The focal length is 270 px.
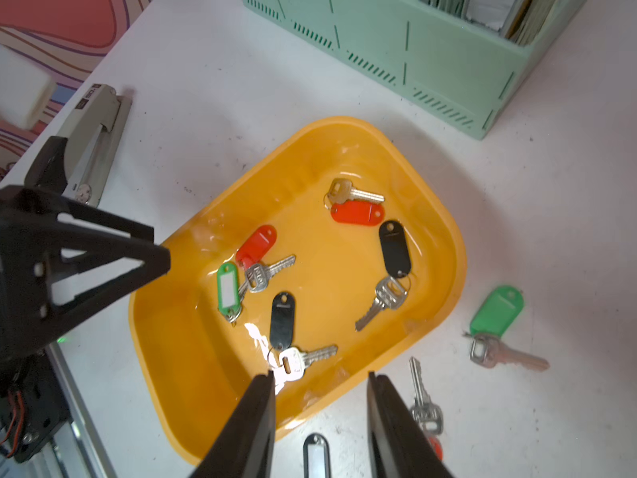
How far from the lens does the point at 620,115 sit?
0.694ft

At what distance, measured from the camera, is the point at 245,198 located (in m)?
0.23

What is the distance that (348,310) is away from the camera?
0.24m

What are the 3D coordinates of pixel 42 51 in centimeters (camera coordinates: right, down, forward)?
(-40.5, -25.6, 40.1)

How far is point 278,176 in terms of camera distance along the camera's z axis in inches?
9.19

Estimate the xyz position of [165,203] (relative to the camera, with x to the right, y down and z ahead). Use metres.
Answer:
(-0.181, -0.039, 0.321)

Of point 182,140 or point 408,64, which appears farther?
point 182,140

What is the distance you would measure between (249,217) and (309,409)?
0.16m

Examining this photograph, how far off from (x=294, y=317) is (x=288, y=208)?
0.328 ft

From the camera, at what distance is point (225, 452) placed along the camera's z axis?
6.3cm

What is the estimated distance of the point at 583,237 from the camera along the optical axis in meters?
0.20

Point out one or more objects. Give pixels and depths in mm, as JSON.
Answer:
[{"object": "yellow storage box", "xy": [452, 248], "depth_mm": 173}]

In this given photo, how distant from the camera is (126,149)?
1.165ft

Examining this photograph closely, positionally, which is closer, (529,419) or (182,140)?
(529,419)

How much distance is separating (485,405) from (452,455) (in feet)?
0.14

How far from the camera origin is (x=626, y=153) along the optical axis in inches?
8.10

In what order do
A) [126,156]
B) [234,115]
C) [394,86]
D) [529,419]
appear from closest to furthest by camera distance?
[529,419]
[394,86]
[234,115]
[126,156]

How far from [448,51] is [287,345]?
0.26m
